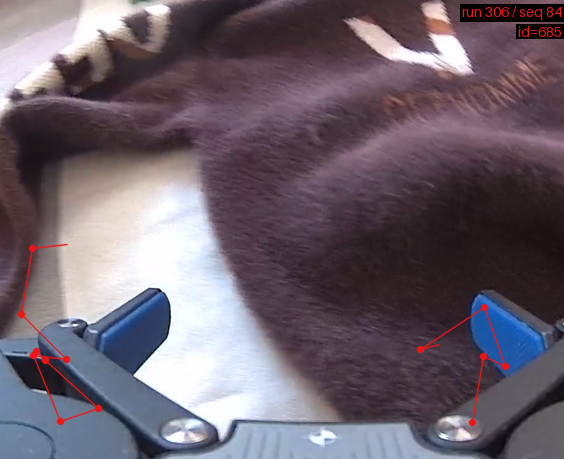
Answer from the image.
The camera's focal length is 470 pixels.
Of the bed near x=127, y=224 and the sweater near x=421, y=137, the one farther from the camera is the bed.
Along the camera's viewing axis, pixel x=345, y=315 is 239 millimetres out.
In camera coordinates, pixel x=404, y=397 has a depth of 200 millimetres.
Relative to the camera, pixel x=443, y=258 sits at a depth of 235 millimetres.
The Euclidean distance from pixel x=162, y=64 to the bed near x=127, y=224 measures 172 millimetres.
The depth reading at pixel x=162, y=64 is 402 millimetres.
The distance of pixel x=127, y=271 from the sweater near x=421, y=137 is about 201 millimetres.
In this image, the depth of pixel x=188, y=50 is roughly 410 millimetres.
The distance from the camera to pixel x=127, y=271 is 292 millimetres.
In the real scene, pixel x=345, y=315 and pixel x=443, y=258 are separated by 60 millimetres, point to point.
